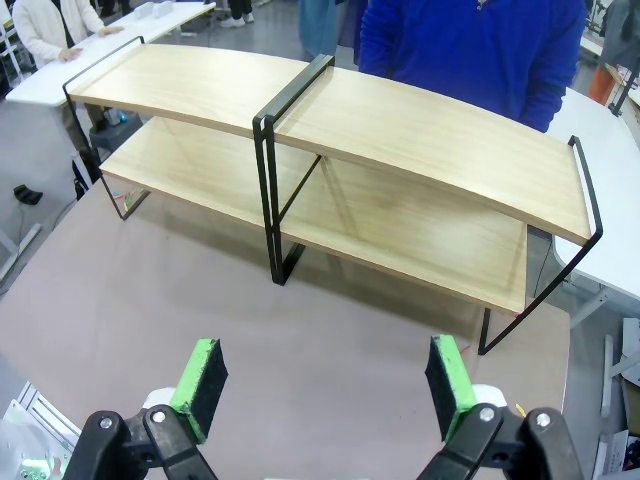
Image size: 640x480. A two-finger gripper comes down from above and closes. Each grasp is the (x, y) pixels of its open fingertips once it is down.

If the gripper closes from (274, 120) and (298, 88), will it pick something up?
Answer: No

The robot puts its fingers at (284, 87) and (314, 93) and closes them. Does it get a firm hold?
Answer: Yes

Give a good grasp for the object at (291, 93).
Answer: [[255, 107], [319, 100]]

